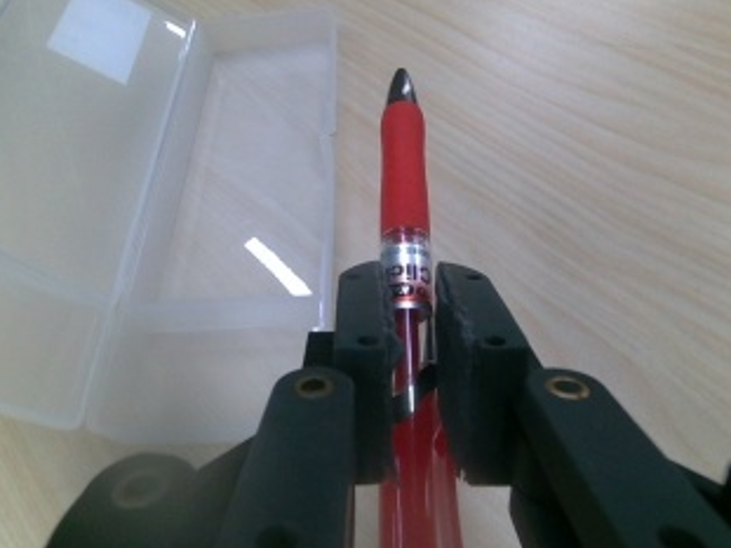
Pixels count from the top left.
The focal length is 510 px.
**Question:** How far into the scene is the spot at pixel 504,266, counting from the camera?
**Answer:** 0.190 metres from the camera.

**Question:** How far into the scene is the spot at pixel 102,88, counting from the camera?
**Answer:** 0.213 metres from the camera.

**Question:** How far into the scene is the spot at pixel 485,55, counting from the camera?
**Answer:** 0.255 metres from the camera.

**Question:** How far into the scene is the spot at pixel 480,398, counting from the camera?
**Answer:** 0.076 metres from the camera.

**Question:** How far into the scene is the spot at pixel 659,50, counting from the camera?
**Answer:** 0.245 metres from the camera.

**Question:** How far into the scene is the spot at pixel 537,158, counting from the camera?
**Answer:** 0.216 metres from the camera.

